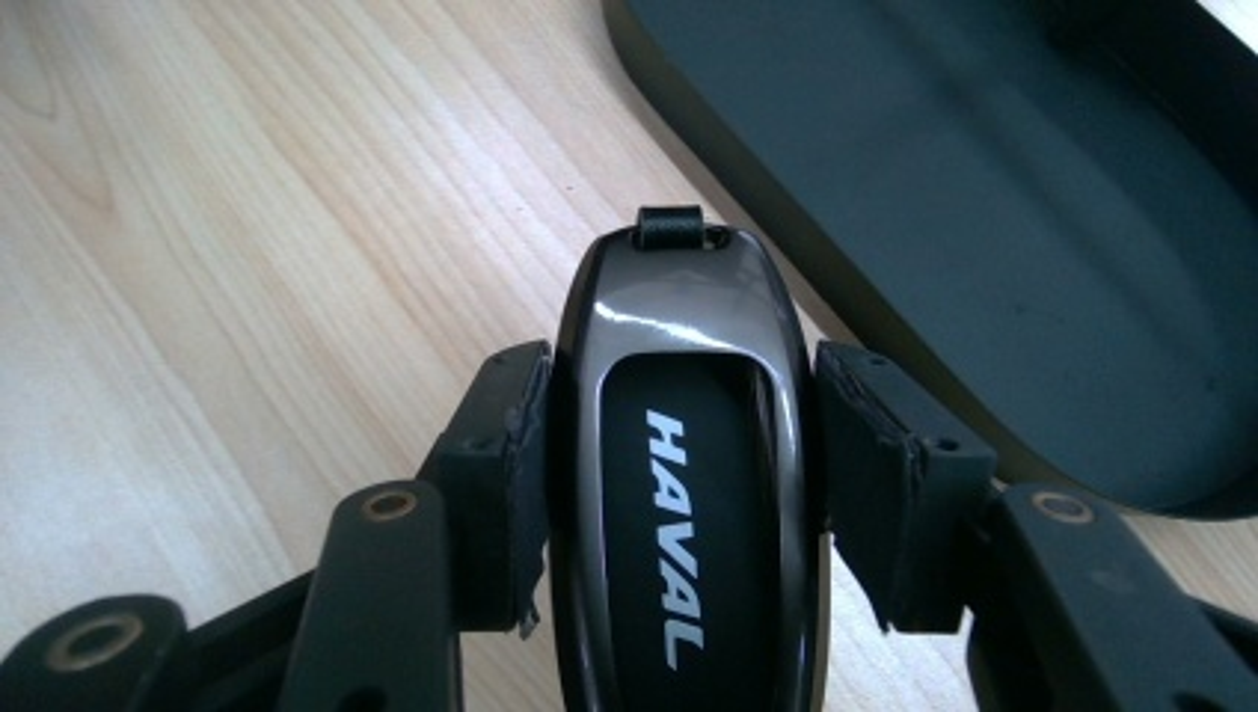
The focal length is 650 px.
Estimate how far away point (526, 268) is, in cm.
20.9
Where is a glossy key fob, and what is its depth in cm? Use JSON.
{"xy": [686, 553], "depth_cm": 8.3}
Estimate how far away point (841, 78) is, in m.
0.231
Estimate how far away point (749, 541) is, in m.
0.084
